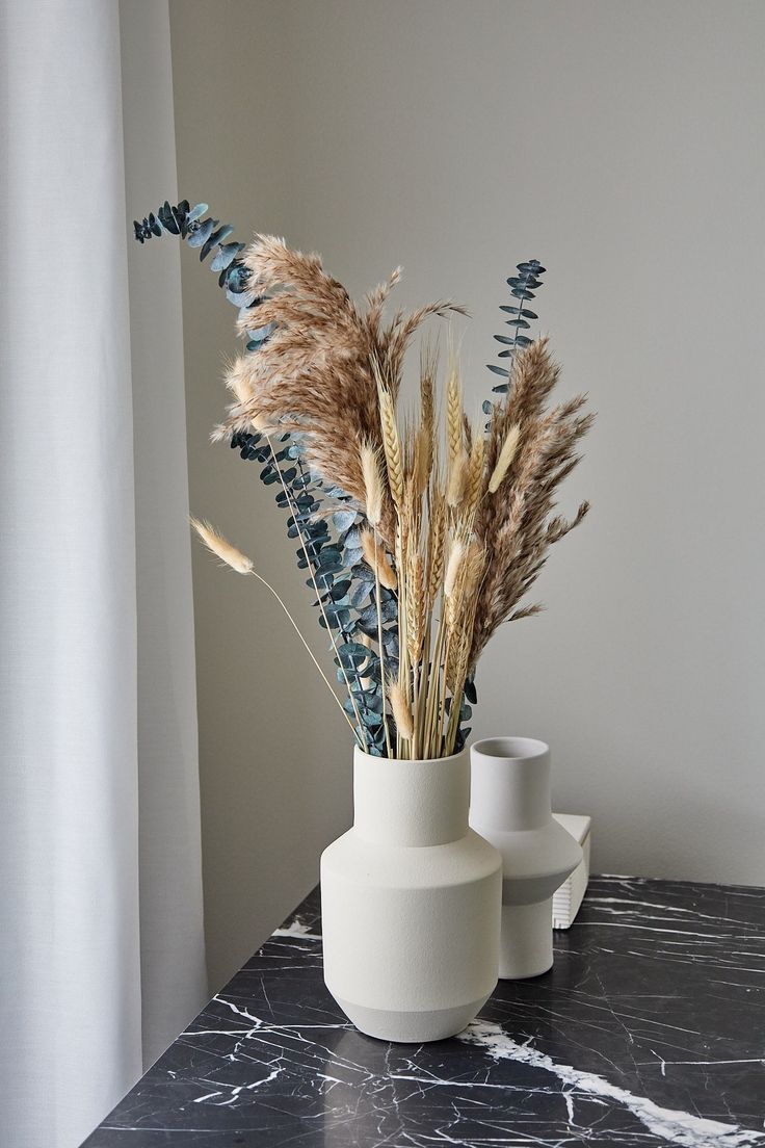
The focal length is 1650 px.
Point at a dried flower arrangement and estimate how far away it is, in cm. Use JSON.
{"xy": [388, 476], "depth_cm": 116.1}
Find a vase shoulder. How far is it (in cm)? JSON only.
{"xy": [411, 861], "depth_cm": 118.2}
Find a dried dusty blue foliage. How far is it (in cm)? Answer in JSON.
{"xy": [308, 489], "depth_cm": 125.3}
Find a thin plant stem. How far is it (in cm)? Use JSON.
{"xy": [380, 643], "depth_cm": 117.7}
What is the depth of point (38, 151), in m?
1.263
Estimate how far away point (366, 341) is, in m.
1.129
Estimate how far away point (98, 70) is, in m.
1.287
